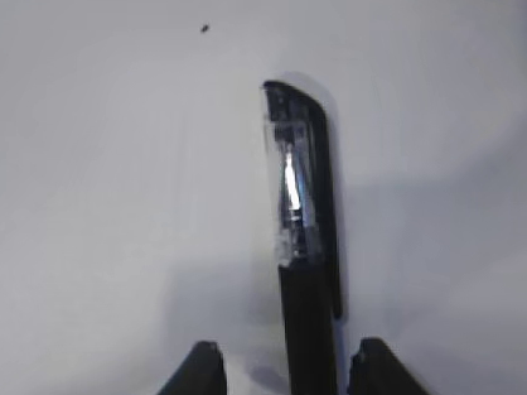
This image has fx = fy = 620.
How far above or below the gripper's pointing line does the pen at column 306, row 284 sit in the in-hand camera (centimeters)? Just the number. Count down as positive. -0.7
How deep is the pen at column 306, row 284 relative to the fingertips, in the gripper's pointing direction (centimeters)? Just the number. 1.6
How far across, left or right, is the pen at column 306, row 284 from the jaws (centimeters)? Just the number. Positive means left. -0.5
